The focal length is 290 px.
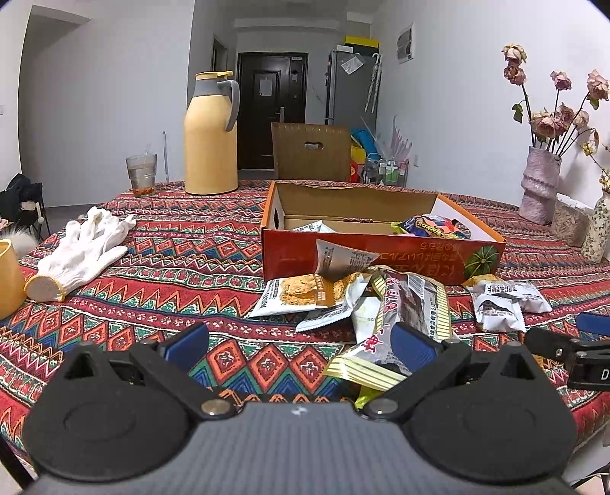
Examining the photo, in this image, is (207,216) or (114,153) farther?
(114,153)

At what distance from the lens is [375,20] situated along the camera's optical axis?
2.511 m

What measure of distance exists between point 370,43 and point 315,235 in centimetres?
337.6

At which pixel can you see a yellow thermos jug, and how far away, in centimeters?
(212, 133), 59.4 centimeters

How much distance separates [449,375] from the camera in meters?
0.071

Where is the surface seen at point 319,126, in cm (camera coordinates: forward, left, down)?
(126.7, -8.9, -61.4)

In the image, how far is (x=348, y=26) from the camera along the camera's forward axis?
9.320 ft

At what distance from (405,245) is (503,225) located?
0.513 meters

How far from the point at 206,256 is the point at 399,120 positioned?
2398mm

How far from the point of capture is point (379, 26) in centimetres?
238.5

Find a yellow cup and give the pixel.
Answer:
(8,282)

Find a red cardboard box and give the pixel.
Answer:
(384, 257)

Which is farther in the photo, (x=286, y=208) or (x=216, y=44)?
(x=216, y=44)

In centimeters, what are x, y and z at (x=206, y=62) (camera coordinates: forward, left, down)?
(259.1, 108.4, -220.3)

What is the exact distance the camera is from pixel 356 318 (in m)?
0.249

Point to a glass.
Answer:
(142,173)

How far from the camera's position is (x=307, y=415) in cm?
5.7

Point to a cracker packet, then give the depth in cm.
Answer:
(305, 293), 27.4 cm

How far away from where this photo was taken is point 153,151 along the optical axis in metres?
2.508

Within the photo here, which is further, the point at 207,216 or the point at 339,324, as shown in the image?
the point at 207,216

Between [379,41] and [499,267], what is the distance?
3281 millimetres

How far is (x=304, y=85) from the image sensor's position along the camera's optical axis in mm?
4176
